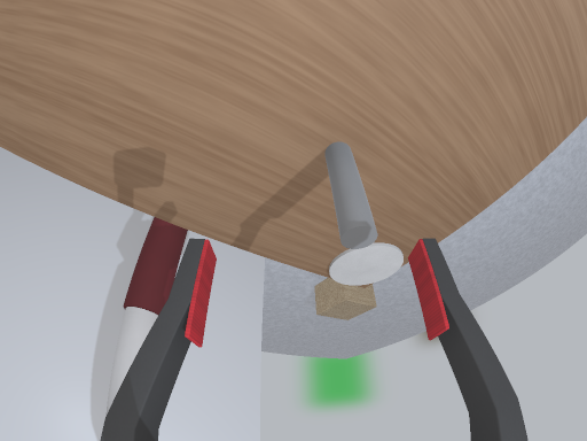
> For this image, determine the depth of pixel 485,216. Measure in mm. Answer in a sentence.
I'd estimate 1633 millimeters.
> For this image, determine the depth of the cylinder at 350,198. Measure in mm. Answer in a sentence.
I'd estimate 141 millimeters.
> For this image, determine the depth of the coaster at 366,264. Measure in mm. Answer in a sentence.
I'd estimate 303 millimeters.
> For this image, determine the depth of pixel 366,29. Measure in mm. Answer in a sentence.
I'd estimate 117 millimeters.
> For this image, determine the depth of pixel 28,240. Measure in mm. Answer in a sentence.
I'd estimate 355 millimeters.
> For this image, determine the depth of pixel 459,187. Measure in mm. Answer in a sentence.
I'd estimate 213 millimeters.
